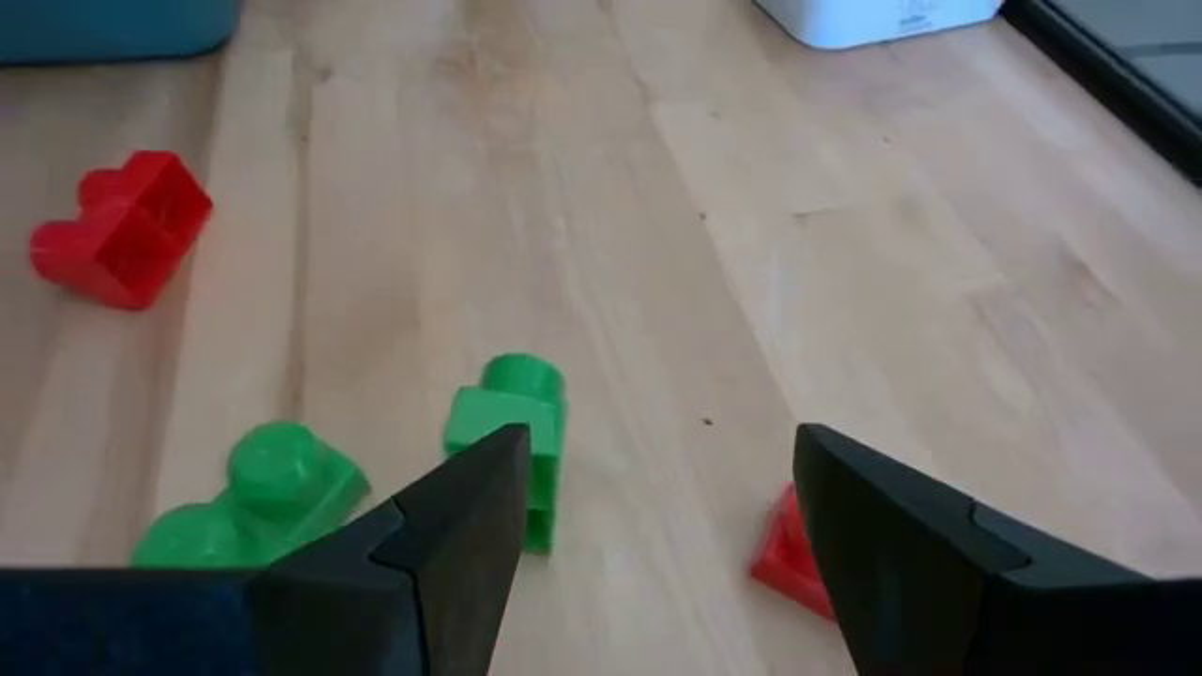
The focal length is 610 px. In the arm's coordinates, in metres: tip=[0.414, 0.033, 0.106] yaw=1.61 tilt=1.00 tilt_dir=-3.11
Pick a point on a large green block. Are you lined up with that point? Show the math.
Large green block: pixel (297, 487)
Where the gripper would land if it went straight down: (633, 604)
Error right in the image: about -0.102 m
Error up in the image: about 0.023 m
Image right, in the arm's axes = (cos(yaw), sin(yaw)) = (cos(1.61), sin(1.61)) = (-0.039, 0.999)
Image up, in the arm's axes = (-sin(yaw), cos(yaw)) = (-0.999, -0.039)
Move = error right * image right + error up * image up = -0.102 * (-0.039, 0.999) + 0.023 * (-0.999, -0.039) = (-0.019, -0.103) m
Target = tip + move = (0.414, 0.033) + (-0.019, -0.103) = (0.395, -0.070) m
Distance to move = sqrt((-0.019)^2 + (-0.103)^2) = 0.105 m
Lined up (within 0.02 m)? 0.105 >= 0.02, so no
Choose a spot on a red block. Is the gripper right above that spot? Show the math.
Red block: pixel (109, 254)
Where the gripper would land if it went straight down: (633, 604)
Error right in the image: about -0.201 m
Error up in the image: about 0.114 m
Image right, in the arm's axes = (cos(yaw), sin(yaw)) = (cos(1.61), sin(1.61)) = (-0.039, 0.999)
Image up, in the arm's axes = (-sin(yaw), cos(yaw)) = (-0.999, -0.039)
Move = error right * image right + error up * image up = -0.201 * (-0.039, 0.999) + 0.114 * (-0.999, -0.039) = (-0.106, -0.205) m
Target = tip + move = (0.414, 0.033) + (-0.106, -0.205) = (0.308, -0.172) m
Distance to move = sqrt((-0.106)^2 + (-0.205)^2) = 0.231 m
Lined up (within 0.02 m)? 0.231 >= 0.02, so no
